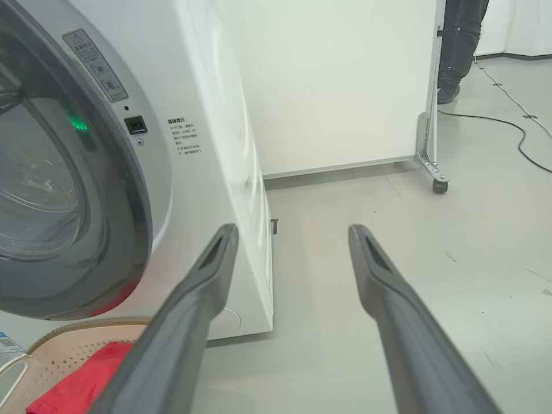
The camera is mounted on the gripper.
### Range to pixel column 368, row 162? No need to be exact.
It's 1024 mm away.

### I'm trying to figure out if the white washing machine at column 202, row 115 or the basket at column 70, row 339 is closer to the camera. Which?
Should be the white washing machine.

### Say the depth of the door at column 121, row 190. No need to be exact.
About 308 mm from the camera.

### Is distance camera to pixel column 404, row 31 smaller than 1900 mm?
yep

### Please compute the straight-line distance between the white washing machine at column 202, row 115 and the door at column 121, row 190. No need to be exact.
I'd say 120 mm.

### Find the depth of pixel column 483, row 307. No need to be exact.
Somewhere near 558 mm.

